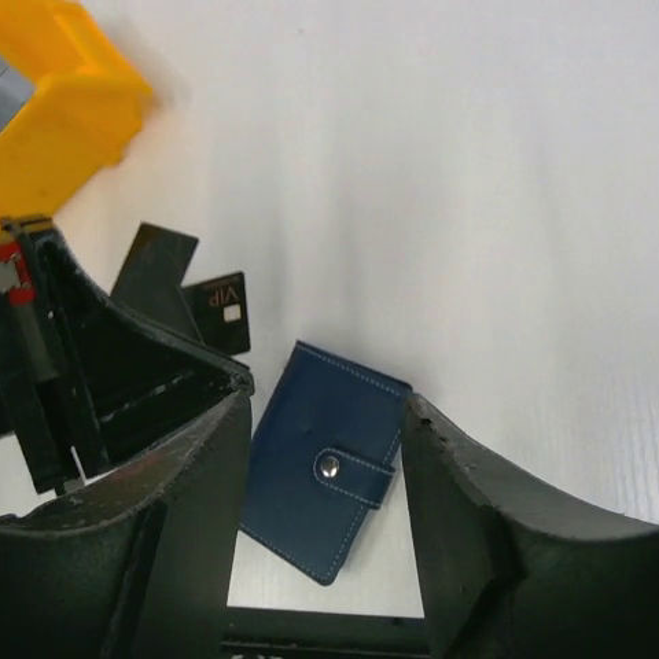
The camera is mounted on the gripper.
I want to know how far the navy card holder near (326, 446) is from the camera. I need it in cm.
27.7 cm

